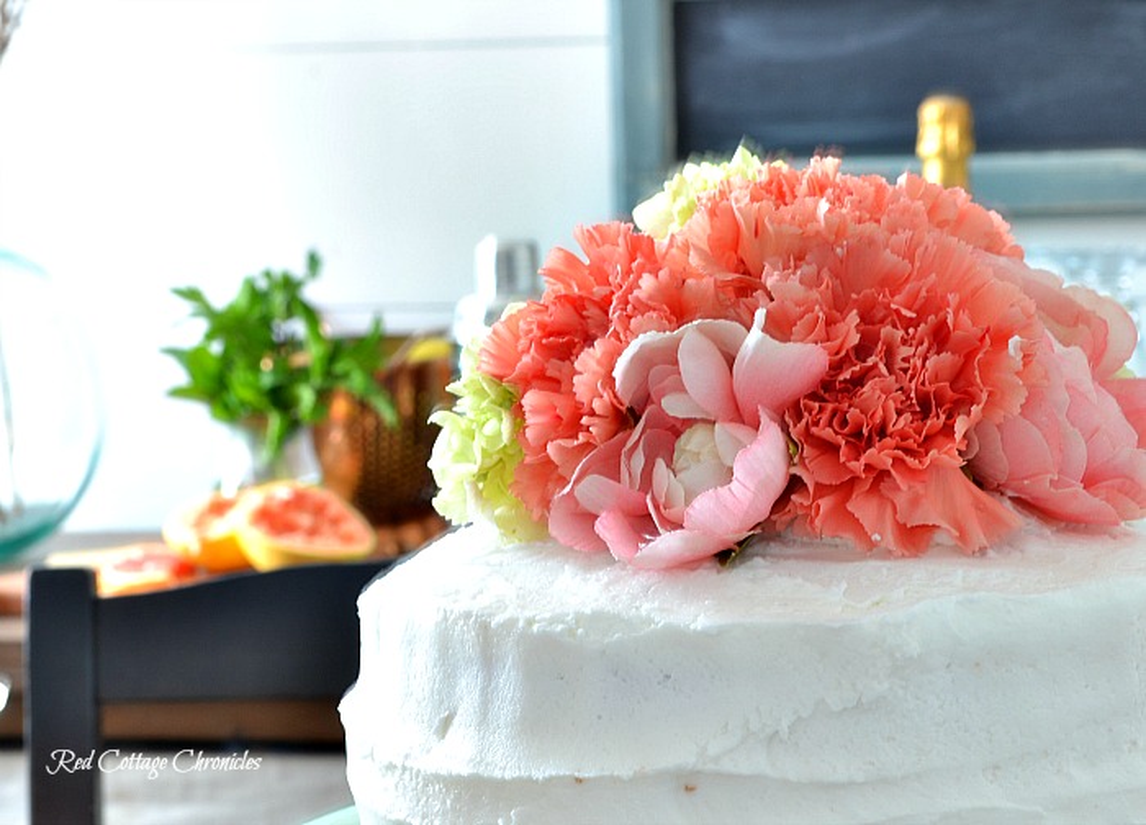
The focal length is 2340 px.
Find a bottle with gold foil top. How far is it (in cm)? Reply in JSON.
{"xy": [945, 139], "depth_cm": 143.5}
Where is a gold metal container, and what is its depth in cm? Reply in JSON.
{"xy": [383, 447], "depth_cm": 168.9}
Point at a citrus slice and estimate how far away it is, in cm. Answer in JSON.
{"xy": [300, 526], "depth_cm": 153.0}
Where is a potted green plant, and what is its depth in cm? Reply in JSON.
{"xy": [275, 362], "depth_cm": 167.4}
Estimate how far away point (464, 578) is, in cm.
89.3
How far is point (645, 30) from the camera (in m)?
1.98
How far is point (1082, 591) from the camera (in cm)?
85.9
